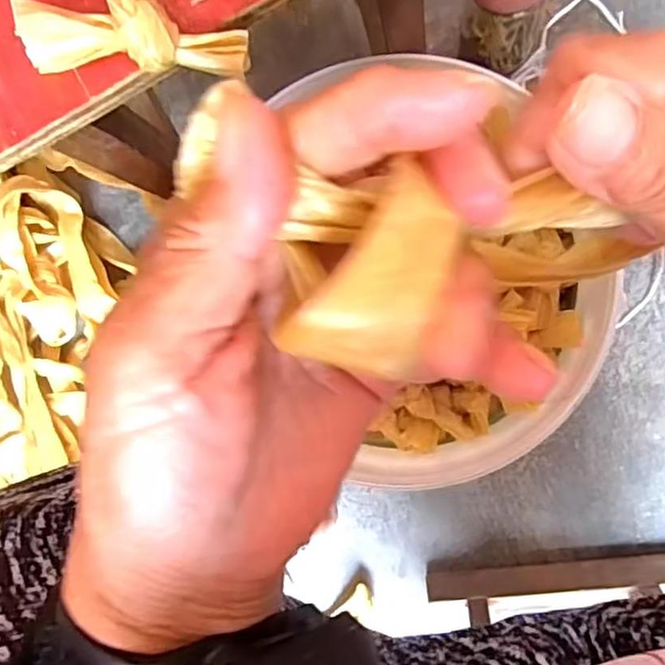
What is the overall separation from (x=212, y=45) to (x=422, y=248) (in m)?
0.11

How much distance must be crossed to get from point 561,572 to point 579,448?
0.12 m

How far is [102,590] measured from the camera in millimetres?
153

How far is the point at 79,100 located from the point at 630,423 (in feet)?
1.85

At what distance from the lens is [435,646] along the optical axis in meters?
0.32

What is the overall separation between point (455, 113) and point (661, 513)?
596 mm

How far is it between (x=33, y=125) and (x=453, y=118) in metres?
0.15

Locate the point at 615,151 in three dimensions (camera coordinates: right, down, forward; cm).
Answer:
(5.5, -3.5, 12.2)

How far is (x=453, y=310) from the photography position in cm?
12.5

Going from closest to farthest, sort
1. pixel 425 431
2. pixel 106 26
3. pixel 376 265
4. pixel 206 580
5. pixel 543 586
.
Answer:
pixel 376 265 → pixel 206 580 → pixel 106 26 → pixel 425 431 → pixel 543 586

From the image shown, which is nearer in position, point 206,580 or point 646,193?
point 646,193

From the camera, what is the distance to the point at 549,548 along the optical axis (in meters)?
0.62

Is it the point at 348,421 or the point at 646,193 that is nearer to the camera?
the point at 646,193

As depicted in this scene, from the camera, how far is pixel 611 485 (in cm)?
60.5

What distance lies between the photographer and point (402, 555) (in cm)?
63.7

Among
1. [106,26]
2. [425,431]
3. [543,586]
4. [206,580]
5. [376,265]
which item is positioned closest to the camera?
[376,265]

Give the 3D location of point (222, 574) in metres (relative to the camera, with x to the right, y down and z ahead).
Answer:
(-0.026, 0.057, 0.156)

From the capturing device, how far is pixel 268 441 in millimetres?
156

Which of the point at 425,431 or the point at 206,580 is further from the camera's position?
the point at 425,431

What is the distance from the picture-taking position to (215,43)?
0.19 m

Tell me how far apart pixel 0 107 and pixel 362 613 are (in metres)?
0.55

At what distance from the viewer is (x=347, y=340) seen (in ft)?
0.43

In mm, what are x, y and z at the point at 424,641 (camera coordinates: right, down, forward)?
(46, 153, 323)
